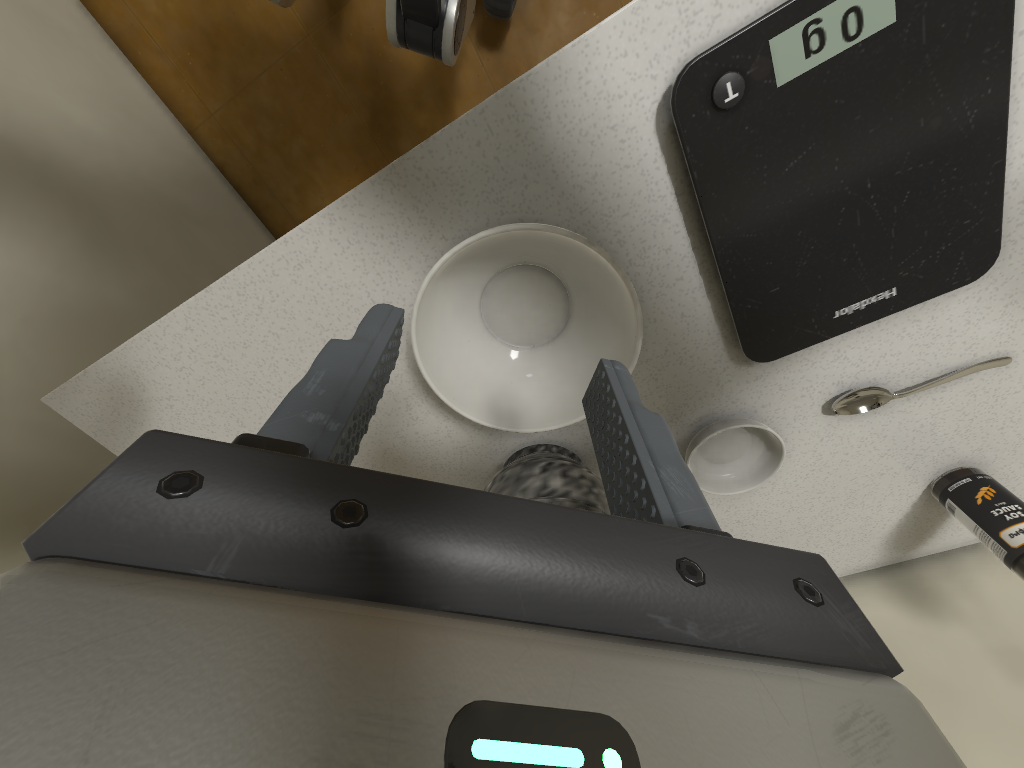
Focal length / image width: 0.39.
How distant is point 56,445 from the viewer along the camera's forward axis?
0.60m

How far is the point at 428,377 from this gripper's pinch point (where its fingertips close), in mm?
152

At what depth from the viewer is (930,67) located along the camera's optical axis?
23.7 centimetres

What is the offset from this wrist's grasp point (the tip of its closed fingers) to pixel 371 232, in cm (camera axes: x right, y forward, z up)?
(-9.7, 15.7, 10.0)

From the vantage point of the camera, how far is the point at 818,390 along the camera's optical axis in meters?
0.37

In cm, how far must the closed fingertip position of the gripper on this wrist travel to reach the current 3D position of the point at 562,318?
19.1

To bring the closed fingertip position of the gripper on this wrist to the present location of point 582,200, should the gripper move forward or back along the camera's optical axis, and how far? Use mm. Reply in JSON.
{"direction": "forward", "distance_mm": 142}

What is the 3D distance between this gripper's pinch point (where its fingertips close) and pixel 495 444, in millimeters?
271

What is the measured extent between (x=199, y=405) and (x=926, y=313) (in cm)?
62.0

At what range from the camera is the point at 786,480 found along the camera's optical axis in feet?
1.42

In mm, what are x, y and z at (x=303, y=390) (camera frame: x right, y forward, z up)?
(-46, 94, -1)

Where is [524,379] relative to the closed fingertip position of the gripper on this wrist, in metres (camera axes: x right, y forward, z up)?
(0.015, 0.190, -0.006)

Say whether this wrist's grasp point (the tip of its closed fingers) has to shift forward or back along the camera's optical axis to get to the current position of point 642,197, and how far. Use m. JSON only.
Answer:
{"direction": "forward", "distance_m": 0.140}

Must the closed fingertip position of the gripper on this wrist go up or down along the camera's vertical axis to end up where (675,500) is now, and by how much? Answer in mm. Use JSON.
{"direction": "down", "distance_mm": 36}

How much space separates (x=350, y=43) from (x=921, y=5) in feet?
3.63

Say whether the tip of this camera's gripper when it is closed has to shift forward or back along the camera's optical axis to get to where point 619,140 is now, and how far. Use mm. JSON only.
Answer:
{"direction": "forward", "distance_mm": 122}

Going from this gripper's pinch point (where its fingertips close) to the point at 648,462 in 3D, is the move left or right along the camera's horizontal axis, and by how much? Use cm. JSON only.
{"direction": "right", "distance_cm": 3.9}

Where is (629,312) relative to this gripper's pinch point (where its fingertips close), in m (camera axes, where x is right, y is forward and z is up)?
(0.081, 0.126, 0.037)

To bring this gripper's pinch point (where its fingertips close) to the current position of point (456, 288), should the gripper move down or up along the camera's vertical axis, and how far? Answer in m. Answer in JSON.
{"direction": "up", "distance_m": 0.058}

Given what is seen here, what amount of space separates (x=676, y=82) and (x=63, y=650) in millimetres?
313
